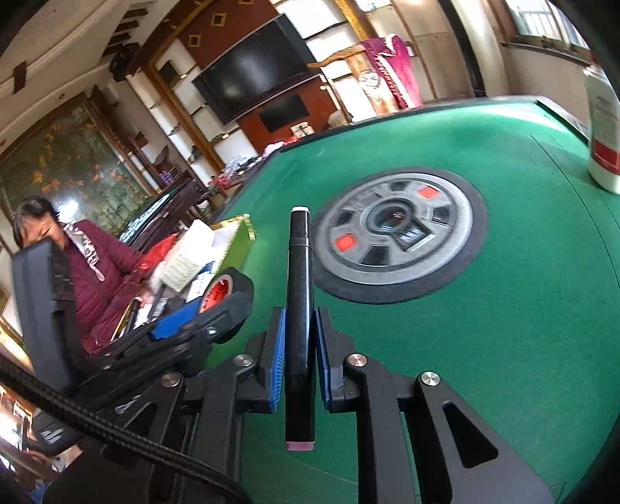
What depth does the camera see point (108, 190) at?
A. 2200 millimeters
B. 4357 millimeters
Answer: A
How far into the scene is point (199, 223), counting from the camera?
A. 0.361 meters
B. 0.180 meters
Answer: A
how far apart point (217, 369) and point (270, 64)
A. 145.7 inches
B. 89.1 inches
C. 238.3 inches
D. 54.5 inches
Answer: B
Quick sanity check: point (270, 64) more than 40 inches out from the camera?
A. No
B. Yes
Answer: B
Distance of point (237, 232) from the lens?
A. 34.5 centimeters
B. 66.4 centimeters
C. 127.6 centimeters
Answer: A
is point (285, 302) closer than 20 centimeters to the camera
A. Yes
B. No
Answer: B
